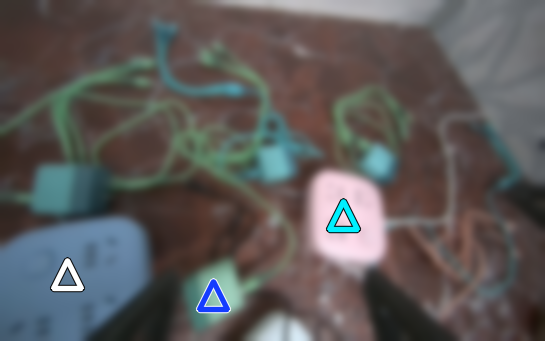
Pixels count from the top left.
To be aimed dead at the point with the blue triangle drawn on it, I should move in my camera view down.
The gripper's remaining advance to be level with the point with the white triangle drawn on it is 39 mm.
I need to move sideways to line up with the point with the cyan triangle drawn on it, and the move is 89 mm to the right.
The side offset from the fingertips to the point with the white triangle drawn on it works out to 158 mm to the left.
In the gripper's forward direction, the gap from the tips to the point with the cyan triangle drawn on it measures 119 mm.
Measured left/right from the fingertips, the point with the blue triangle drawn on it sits 50 mm to the left.
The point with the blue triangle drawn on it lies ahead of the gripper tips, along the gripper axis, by 44 mm.
